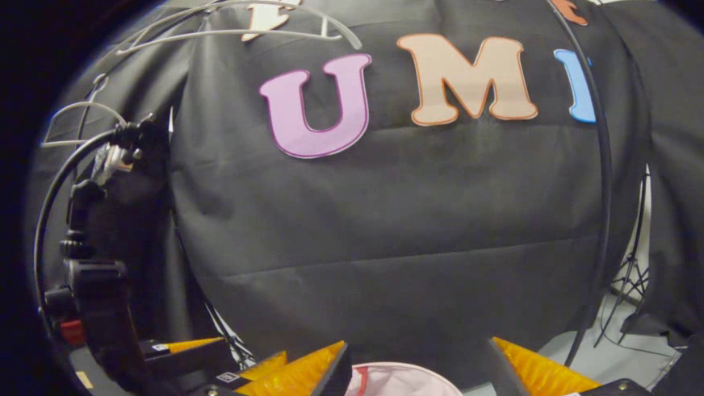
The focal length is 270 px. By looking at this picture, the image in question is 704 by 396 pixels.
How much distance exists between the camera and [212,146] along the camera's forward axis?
26.20 inches

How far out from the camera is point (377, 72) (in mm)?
569

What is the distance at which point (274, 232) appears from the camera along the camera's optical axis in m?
0.673

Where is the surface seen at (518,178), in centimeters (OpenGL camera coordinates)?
(41.5, 7.2, -55.8)

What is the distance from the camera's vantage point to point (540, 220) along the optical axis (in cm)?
55.8

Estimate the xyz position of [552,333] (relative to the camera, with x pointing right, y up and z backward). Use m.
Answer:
(0.780, -0.598, -0.656)

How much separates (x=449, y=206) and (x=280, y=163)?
44.3 centimetres

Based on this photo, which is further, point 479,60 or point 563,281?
point 563,281

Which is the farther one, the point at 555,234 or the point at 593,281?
the point at 555,234

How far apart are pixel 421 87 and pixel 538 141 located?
34.0cm

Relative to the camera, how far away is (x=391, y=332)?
66.9 centimetres

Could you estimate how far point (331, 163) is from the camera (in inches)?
24.65

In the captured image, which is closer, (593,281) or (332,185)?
(593,281)

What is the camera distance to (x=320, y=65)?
597 mm

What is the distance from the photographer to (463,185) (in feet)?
1.918

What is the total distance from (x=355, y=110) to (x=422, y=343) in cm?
78.9

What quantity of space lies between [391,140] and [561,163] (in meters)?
0.468
